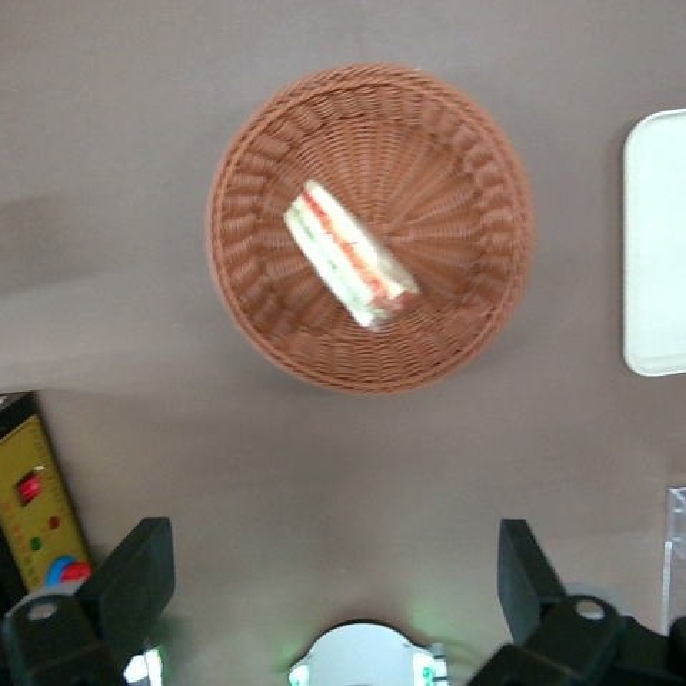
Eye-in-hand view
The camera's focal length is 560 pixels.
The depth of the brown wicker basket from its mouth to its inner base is 53 mm.
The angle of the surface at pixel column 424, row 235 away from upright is 87 degrees.
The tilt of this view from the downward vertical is 18 degrees.
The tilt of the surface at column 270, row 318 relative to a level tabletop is 56 degrees.
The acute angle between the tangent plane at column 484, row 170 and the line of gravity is 27 degrees.
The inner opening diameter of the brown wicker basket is 273 mm.
